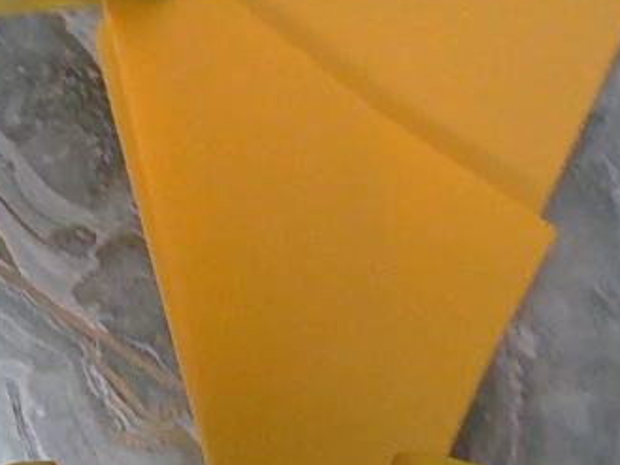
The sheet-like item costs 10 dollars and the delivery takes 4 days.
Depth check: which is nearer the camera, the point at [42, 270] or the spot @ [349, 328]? spot @ [349, 328]
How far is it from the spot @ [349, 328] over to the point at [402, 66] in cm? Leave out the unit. 3.9
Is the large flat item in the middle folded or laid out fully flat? Folded
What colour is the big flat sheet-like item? Orange-yellow
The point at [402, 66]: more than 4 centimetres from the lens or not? Yes.
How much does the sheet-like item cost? The sheet-like item costs 10 dollars.
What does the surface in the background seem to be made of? It looks like marble or a marble-patterned material.
